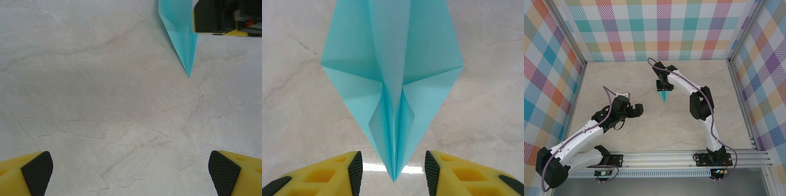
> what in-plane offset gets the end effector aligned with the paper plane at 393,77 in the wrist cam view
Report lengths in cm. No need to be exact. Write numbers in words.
Left: zero centimetres; up: three centimetres.
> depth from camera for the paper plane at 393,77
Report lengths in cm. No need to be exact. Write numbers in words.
Twelve centimetres.
